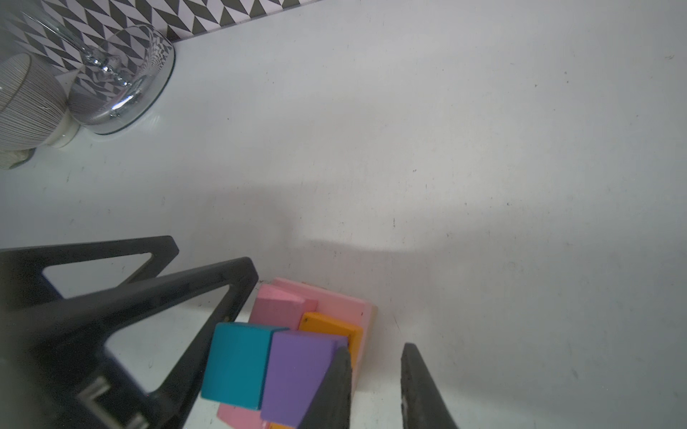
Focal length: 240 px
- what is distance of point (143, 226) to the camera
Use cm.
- Approximately 22.1 cm
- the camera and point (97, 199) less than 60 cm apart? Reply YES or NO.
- YES
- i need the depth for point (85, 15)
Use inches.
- Approximately 12.3 in
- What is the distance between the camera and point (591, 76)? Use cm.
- Approximately 15.6 cm
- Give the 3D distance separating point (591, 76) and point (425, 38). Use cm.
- Approximately 12.0 cm
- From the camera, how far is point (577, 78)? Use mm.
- Approximately 158 mm
